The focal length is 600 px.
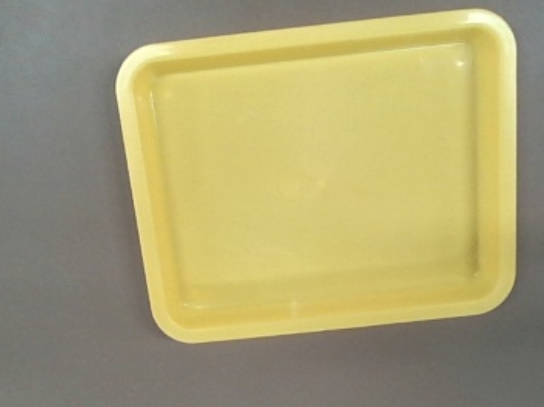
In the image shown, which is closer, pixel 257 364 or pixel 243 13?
pixel 243 13

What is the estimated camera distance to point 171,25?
524 mm

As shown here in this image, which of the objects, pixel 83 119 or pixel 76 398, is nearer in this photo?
pixel 83 119

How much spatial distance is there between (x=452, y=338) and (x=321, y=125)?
0.803ft

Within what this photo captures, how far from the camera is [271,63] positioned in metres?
0.531

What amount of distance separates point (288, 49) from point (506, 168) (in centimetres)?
21.6

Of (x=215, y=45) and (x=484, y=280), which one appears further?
(x=484, y=280)

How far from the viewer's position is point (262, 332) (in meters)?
0.546

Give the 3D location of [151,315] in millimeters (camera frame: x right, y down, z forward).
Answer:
(-117, 109, 569)

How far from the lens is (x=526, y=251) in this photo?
0.563m

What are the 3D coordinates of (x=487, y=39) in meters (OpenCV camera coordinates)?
(0.180, -0.136, 0.515)

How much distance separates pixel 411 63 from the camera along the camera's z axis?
1.750 feet

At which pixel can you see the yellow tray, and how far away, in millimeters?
(318, 34), 515 millimeters

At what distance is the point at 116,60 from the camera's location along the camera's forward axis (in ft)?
1.734

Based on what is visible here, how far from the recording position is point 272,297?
567 mm

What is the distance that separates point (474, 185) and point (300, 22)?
0.214 metres

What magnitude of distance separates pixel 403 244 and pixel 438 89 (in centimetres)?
14.2

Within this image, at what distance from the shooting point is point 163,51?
19.74 inches
